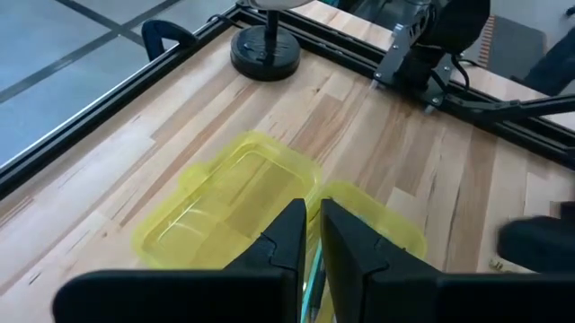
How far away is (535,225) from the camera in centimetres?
17.7

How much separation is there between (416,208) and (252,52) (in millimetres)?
366

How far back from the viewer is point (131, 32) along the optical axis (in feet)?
6.02

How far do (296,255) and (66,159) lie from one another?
43.2cm

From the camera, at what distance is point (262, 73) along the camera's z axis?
496mm

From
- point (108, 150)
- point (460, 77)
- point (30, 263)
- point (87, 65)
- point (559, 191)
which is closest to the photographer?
point (30, 263)

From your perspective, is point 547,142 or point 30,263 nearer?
point 30,263

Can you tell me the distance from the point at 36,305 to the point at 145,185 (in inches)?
6.22

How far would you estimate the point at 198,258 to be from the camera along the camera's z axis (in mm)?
333

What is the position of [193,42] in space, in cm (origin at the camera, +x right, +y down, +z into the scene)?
(-17.0, -21.5, 51.2)

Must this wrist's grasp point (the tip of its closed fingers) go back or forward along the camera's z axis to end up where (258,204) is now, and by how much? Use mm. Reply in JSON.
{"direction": "forward", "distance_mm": 271}

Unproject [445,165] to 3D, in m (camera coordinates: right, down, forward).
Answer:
(0.245, 0.003, 0.454)

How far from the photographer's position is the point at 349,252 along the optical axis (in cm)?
7.2

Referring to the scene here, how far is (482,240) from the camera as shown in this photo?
0.39 m

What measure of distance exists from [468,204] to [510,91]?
0.31m

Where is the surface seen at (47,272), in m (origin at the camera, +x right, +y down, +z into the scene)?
(-0.258, 0.116, 0.306)

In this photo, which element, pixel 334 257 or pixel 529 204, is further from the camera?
pixel 529 204

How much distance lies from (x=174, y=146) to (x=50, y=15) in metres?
2.17

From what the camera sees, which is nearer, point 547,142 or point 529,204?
point 529,204

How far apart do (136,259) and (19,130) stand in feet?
5.09

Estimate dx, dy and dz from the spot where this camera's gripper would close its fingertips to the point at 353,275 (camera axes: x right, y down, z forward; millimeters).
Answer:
(5, 8, -39)

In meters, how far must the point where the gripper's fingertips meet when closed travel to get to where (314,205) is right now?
0.27

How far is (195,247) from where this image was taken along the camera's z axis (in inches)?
13.37

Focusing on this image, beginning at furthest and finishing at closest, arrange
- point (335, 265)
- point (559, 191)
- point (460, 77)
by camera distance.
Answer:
point (460, 77)
point (559, 191)
point (335, 265)

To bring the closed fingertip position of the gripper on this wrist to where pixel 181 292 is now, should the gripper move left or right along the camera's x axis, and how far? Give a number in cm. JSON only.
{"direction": "left", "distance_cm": 2.3}

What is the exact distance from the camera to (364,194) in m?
0.40

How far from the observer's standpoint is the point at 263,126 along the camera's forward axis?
1.486 ft
